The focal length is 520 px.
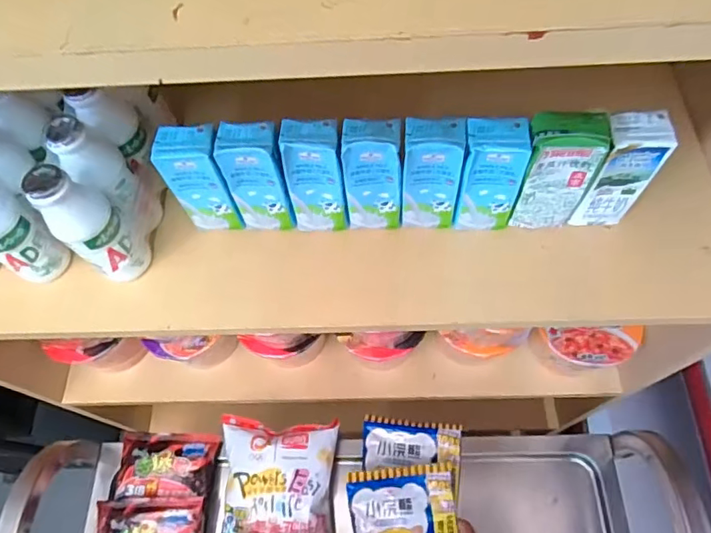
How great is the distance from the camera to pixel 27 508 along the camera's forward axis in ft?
1.894

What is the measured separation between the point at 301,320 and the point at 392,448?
0.274 metres

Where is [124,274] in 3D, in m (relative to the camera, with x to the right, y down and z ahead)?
(-0.221, 0.007, 0.494)

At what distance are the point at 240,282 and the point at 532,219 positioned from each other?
0.296 m

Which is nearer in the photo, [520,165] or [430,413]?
[520,165]

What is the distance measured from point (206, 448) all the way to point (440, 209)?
458mm

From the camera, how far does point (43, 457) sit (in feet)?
2.047

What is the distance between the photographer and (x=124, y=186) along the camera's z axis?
46.5 centimetres

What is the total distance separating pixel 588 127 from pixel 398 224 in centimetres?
18.8

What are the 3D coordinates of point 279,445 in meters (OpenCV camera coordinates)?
(-0.095, 0.224, 0.646)

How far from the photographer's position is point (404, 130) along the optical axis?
42.4cm

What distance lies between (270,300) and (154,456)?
0.328 m

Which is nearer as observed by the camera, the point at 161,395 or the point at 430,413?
the point at 161,395

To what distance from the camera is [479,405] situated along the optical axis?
106.1 cm

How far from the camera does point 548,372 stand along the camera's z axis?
767 millimetres

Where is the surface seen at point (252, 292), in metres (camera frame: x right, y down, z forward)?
(-0.106, 0.026, 0.531)

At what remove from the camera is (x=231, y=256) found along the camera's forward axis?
0.533 m

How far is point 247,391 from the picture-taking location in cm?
77.9

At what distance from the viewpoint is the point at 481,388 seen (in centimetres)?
78.2

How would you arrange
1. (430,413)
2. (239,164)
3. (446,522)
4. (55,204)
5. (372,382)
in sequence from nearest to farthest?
(55,204) < (239,164) < (446,522) < (372,382) < (430,413)

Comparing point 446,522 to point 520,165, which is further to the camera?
point 446,522

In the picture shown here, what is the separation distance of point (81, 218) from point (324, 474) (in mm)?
405

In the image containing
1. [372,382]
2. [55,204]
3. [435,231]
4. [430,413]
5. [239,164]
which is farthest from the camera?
[430,413]
